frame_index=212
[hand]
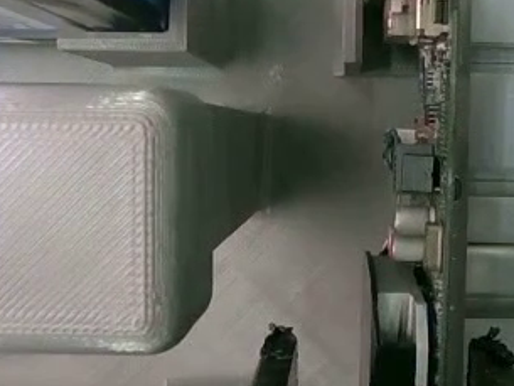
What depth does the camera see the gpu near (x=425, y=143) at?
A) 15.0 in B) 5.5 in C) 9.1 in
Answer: B
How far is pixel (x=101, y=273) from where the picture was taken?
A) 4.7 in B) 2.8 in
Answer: B
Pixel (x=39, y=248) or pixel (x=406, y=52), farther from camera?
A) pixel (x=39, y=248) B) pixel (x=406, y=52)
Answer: B
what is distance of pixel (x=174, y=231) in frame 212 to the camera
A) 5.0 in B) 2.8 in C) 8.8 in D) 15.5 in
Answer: B
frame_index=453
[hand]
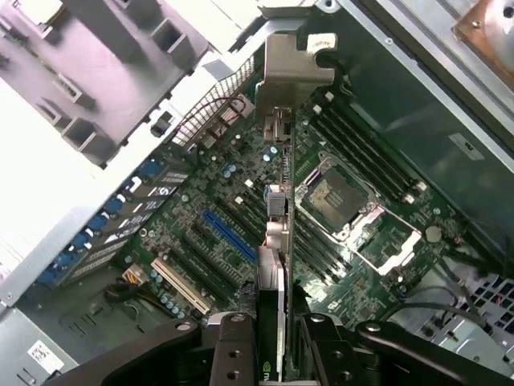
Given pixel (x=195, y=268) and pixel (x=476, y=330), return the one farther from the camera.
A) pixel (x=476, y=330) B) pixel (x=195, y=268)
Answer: B
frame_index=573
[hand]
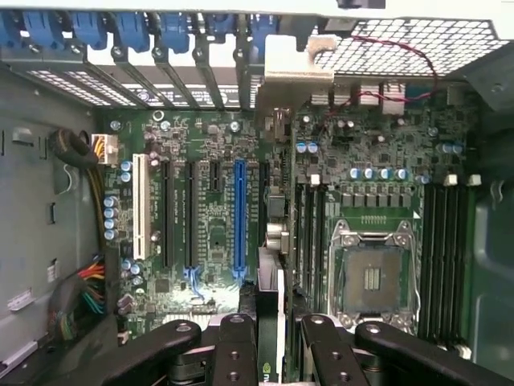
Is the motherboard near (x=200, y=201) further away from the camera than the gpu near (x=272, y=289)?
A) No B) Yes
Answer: B
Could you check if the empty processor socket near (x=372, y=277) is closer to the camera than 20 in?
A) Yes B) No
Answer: A
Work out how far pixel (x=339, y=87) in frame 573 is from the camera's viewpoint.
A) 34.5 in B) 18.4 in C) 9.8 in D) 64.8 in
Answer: C
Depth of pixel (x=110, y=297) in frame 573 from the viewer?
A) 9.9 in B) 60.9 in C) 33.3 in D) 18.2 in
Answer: A
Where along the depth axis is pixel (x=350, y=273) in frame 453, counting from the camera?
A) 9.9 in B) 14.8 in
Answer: B
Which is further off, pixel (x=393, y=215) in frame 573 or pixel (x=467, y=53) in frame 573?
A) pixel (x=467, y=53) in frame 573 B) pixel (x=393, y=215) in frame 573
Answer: B
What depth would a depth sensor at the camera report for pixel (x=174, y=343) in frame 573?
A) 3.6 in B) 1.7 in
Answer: A
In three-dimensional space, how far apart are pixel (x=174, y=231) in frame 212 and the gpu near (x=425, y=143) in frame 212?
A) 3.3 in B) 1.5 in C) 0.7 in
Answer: A
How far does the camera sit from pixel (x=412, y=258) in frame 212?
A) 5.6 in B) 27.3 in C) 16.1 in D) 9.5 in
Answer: A
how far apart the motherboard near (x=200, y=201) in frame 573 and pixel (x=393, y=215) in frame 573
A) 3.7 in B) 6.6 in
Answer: B
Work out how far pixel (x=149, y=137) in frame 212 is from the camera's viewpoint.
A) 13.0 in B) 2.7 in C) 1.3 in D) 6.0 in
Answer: B
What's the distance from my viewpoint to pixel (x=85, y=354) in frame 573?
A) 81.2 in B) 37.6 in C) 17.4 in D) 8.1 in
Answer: D
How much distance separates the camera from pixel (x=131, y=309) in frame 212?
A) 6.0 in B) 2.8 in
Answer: B
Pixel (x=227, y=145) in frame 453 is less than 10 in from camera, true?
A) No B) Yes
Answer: A
